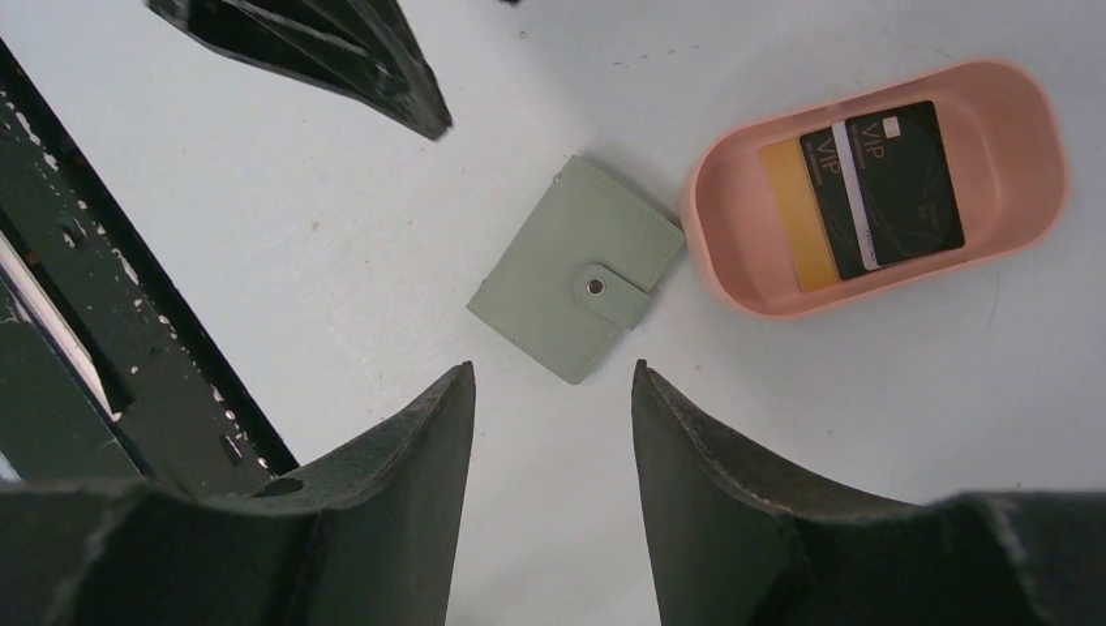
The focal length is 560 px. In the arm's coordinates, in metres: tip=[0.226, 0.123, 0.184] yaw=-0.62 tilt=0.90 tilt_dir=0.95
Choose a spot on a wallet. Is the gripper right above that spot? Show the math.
Wallet: pixel (557, 364)
Where the gripper would land: (552, 346)
Offset right in the picture ≈ 0.003 m
Offset up in the picture ≈ -0.010 m
Picture right, in the arm's axes = (cos(yaw), sin(yaw)) = (cos(-0.62), sin(-0.62)) = (0.814, -0.581)
Picture up, in the arm's axes = (-sin(yaw), cos(yaw)) = (0.581, 0.814)
Move = offset right · picture right + offset up · picture up = 0.003 · (0.814, -0.581) + (-0.010) · (0.581, 0.814) = (-0.003, -0.010) m
New position = tip + move = (0.226, 0.123) + (-0.003, -0.010) = (0.223, 0.113) m
Distance to move = √((-0.003)² + (-0.010)²) = 0.010 m
Lined up (within 0.02 m)? 0.010 < 0.02, so yes
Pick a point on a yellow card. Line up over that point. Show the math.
Yellow card: pixel (791, 215)
Where the gripper would land: (552, 346)
Offset right in the picture ≈ 0.136 m
Offset up in the picture ≈ 0.073 m
Picture right, in the arm's axes = (cos(yaw), sin(yaw)) = (cos(-0.62), sin(-0.62)) = (0.814, -0.581)
Picture up, in the arm's axes = (-sin(yaw), cos(yaw)) = (0.581, 0.814)
Move = offset right · picture right + offset up · picture up = 0.136 · (0.814, -0.581) + 0.073 · (0.581, 0.814) = (0.153, -0.020) m
New position = tip + move = (0.226, 0.123) + (0.153, -0.020) = (0.379, 0.103) m
Distance to move = √(0.153² + (-0.020)²) = 0.154 m
Already lined up (within 0.02 m)? 0.154 ≥ 0.02, so no
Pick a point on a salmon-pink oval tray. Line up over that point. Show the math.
Salmon-pink oval tray: pixel (1031, 124)
Where the gripper would land: (552, 346)
Offset right in the picture ≈ 0.248 m
Offset up in the picture ≈ 0.116 m
Picture right, in the arm's axes = (cos(yaw), sin(yaw)) = (cos(-0.62), sin(-0.62)) = (0.814, -0.581)
Picture up, in the arm's axes = (-sin(yaw), cos(yaw)) = (0.581, 0.814)
Move = offset right · picture right + offset up · picture up = 0.248 · (0.814, -0.581) + 0.116 · (0.581, 0.814) = (0.269, -0.050) m
New position = tip + move = (0.226, 0.123) + (0.269, -0.050) = (0.495, 0.073) m
Distance to move = √(0.269² + (-0.050)²) = 0.274 m
Already lined up (within 0.02 m)? 0.274 ≥ 0.02, so no
